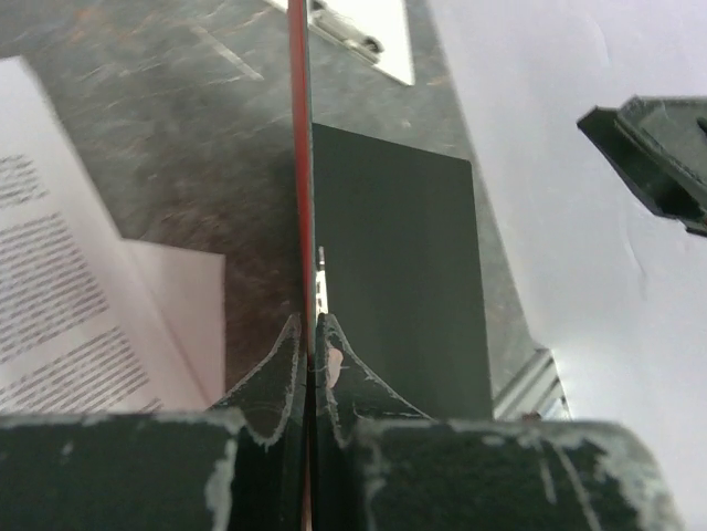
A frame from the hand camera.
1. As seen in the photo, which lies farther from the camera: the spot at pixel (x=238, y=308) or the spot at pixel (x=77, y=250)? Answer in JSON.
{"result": "spot at pixel (x=238, y=308)"}
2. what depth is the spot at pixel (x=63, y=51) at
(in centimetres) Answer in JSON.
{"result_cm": 26.3}
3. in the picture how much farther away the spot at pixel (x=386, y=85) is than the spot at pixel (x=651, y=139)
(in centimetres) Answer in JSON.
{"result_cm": 27.1}
